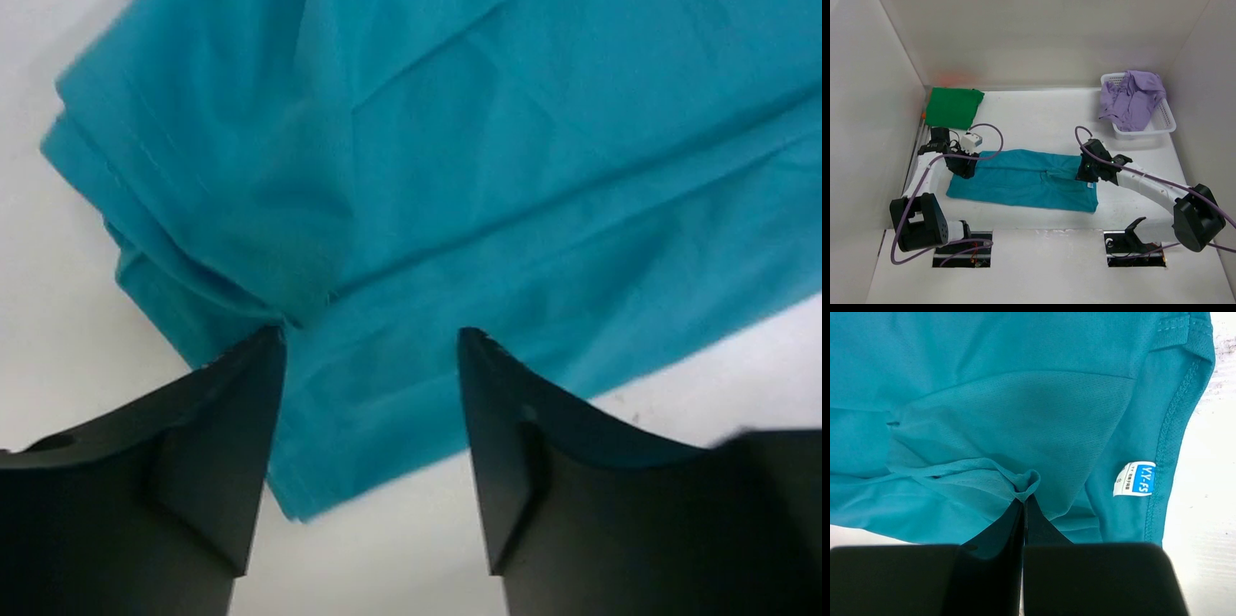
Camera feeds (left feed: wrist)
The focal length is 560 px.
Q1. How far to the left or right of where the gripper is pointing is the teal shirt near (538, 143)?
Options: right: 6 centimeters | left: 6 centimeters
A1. right: 6 centimeters

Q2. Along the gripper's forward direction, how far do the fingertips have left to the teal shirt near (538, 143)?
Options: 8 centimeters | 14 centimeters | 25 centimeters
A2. 8 centimeters

